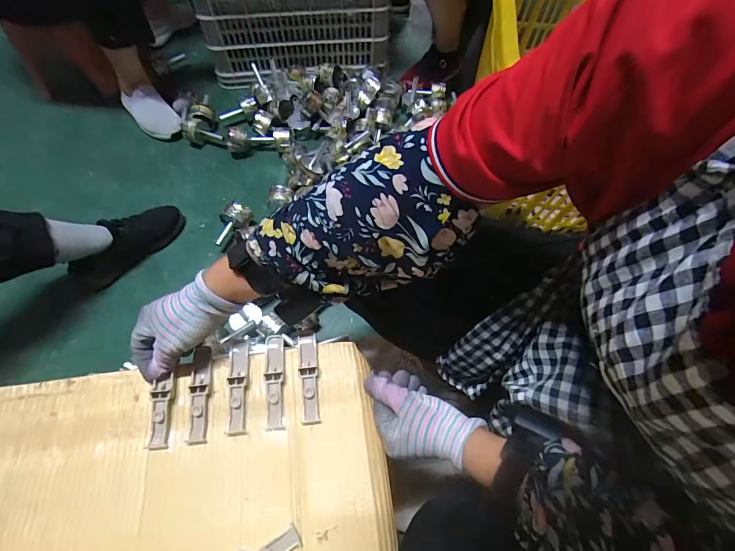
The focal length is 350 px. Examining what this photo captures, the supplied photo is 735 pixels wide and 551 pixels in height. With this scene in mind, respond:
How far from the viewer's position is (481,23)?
3.158ft

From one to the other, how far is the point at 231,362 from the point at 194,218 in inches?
21.40

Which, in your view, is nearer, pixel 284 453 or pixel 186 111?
pixel 284 453

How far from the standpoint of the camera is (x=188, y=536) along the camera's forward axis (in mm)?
328

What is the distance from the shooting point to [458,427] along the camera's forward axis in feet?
1.109

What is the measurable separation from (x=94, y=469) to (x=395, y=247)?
1.238ft

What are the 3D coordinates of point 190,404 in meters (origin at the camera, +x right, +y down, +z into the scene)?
(-0.190, 0.139, 0.374)

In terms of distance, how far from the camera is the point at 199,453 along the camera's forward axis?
1.177ft

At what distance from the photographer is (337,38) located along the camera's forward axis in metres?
0.977

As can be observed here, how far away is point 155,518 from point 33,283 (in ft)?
2.172

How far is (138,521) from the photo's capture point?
33.4 centimetres

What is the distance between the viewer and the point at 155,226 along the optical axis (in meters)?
0.763

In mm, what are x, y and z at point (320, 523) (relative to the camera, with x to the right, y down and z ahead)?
(-45, 237, 332)

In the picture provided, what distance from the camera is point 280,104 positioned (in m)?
0.916

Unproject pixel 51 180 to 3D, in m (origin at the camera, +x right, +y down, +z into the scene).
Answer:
(-0.846, -0.255, 0.929)

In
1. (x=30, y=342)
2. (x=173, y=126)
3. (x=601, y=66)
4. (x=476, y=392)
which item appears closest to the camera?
(x=601, y=66)

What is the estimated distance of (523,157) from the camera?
8.48 inches

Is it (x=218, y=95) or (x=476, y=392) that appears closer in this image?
(x=476, y=392)

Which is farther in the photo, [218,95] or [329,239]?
[218,95]

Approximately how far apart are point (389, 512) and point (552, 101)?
0.372 m

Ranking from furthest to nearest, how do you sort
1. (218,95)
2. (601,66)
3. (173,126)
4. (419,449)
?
(218,95), (173,126), (419,449), (601,66)

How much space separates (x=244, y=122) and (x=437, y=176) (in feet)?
2.846

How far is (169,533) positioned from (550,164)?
0.449 metres
